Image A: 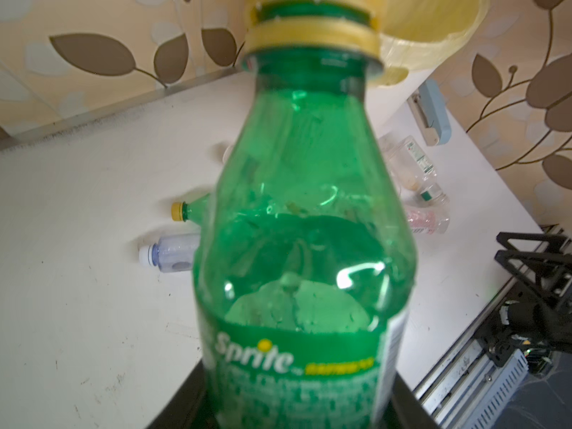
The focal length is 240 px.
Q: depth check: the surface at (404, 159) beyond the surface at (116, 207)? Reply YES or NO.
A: YES
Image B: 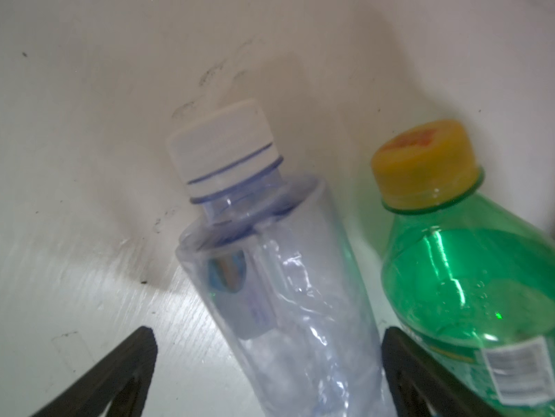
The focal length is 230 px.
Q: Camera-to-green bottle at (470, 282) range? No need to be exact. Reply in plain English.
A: The green bottle at (470, 282) is at a depth of 0.08 metres.
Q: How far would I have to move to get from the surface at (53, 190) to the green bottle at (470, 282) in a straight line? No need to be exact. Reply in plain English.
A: distance from the surface at (53, 190) to the green bottle at (470, 282) is roughly 0.16 metres
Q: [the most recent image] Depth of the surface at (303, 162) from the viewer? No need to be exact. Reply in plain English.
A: The depth at the surface at (303, 162) is 0.11 metres.
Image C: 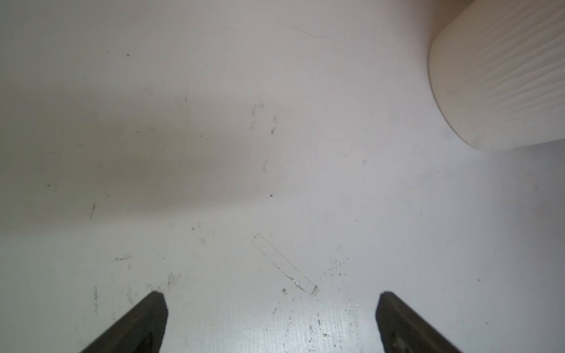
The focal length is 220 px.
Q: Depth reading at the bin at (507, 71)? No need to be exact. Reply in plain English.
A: In camera coordinates, the bin at (507, 71) has a depth of 0.28 metres.
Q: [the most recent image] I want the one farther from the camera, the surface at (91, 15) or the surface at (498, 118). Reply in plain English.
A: Of the surface at (91, 15) and the surface at (498, 118), the more remote from the camera is the surface at (498, 118).
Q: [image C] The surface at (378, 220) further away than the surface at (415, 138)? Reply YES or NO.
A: NO
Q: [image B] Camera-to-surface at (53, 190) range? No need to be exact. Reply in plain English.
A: The depth at the surface at (53, 190) is 0.09 metres.
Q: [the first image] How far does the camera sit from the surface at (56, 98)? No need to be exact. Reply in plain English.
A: Looking through the camera, the surface at (56, 98) is about 0.44 metres away.
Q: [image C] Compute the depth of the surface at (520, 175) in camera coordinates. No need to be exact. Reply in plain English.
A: The range from the camera to the surface at (520, 175) is 0.40 metres.
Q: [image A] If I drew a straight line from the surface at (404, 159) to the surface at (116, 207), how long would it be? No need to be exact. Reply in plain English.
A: The surface at (404, 159) and the surface at (116, 207) are 0.57 metres apart.
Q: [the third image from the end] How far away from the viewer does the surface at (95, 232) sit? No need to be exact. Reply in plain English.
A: The distance between the lens and the surface at (95, 232) is 0.41 metres.
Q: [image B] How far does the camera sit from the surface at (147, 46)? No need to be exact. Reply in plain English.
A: From the lens, the surface at (147, 46) is about 0.09 metres away.
